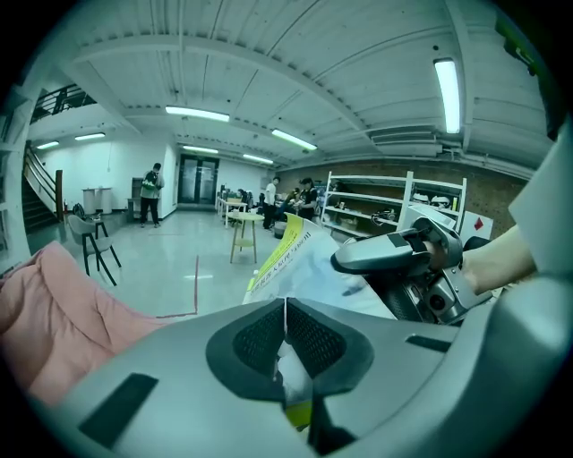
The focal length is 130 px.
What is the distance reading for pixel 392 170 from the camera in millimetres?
2679

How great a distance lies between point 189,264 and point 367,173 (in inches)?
176.39

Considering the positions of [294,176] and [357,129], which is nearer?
[357,129]

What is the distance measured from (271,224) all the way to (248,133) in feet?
9.889

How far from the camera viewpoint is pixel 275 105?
2144 mm

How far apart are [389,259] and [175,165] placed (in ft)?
21.919

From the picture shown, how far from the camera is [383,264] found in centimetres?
10.4

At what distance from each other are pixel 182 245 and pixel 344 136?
4.193m

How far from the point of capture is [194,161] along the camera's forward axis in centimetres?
493.1

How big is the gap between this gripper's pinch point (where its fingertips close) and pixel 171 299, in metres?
1.648

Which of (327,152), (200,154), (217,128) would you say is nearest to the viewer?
(217,128)

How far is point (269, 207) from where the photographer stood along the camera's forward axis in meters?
4.165

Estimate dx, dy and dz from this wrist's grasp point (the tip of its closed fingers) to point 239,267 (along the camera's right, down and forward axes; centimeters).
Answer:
(-70.2, 49.9, 186.4)

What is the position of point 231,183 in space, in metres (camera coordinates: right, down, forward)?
(-2.278, -2.002, 5.379)

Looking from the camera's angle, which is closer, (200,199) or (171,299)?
(171,299)

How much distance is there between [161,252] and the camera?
1.830 m

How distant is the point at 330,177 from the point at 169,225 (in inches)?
184.74

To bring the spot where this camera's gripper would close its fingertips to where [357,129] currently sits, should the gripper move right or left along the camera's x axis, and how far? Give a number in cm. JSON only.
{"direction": "right", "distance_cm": 145.4}

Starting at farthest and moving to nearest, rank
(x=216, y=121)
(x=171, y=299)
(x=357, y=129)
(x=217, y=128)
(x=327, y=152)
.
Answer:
(x=327, y=152) → (x=217, y=128) → (x=216, y=121) → (x=357, y=129) → (x=171, y=299)

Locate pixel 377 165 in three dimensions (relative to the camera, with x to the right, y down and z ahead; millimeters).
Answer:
(2446, -1753, 2996)

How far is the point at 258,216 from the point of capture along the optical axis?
217.0 centimetres

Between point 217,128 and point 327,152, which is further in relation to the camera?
point 327,152

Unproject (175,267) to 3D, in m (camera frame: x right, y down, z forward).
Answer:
(-1.538, 0.520, 1.561)

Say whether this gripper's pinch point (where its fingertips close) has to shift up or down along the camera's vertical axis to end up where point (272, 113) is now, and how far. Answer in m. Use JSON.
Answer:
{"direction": "up", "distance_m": 2.661}

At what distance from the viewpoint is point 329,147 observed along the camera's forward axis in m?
3.803

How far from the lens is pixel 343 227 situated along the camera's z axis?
3237mm

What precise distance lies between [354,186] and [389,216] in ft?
5.079
